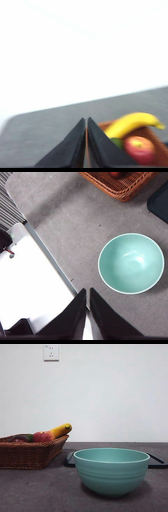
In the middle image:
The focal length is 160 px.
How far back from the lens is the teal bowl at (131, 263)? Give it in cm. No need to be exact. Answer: 34 centimetres from the camera.
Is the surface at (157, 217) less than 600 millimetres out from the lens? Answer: Yes.
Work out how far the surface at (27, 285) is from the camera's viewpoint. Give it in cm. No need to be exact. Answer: I'd say 43 centimetres.
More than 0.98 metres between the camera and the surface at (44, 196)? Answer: No.
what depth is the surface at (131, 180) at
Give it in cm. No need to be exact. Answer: About 42 centimetres.
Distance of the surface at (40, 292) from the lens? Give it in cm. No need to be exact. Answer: Maybe 41 centimetres.
